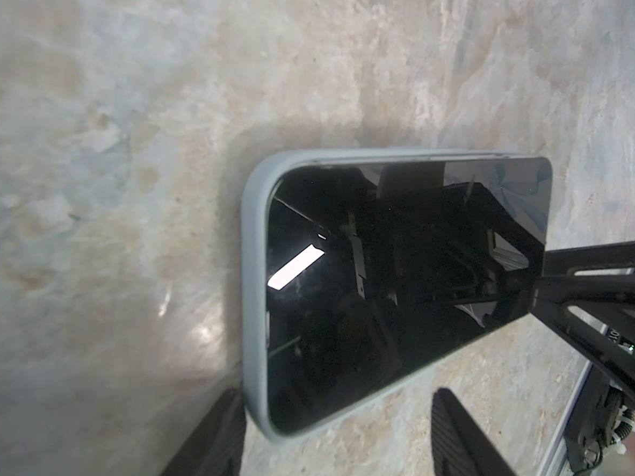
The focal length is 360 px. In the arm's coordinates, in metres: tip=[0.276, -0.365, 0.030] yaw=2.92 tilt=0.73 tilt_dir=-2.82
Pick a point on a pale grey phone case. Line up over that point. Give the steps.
Pale grey phone case: at (255, 288)
Where the gripper would land: (320, 398)
Offset right in the image ≈ -0.017 m
Offset up in the image ≈ 0.032 m
Image right, in the arm's axes = (cos(yaw), sin(yaw)) = (cos(2.92), sin(2.92)) = (-0.976, 0.220)
Image up, in the arm's axes = (-sin(yaw), cos(yaw)) = (-0.220, -0.976)
Move = offset right · image right + offset up · image up = -0.017 · (-0.976, 0.220) + 0.032 · (-0.220, -0.976) = (0.010, -0.035) m
Target = tip + move = (0.276, -0.365) + (0.010, -0.035) = (0.286, -0.400) m
Distance to move = √(0.010² + (-0.035)²) = 0.036 m
Lined up before the move (within 0.02 m)? 0.036 ≥ 0.02, so no
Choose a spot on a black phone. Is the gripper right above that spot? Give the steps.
Black phone: at (388, 272)
Where the gripper would land: (320, 398)
Offset right in the image ≈ 0.023 m
Offset up in the image ≈ 0.029 m
Image right, in the arm's axes = (cos(yaw), sin(yaw)) = (cos(2.92), sin(2.92)) = (-0.976, 0.220)
Image up, in the arm's axes = (-sin(yaw), cos(yaw)) = (-0.220, -0.976)
Move = offset right · image right + offset up · image up = 0.023 · (-0.976, 0.220) + 0.029 · (-0.220, -0.976) = (-0.029, -0.023) m
Target = tip + move = (0.276, -0.365) + (-0.029, -0.023) = (0.247, -0.388) m
Distance to move = √((-0.029)² + (-0.023)²) = 0.037 m
Lined up (within 0.02 m)? 0.037 ≥ 0.02, so no
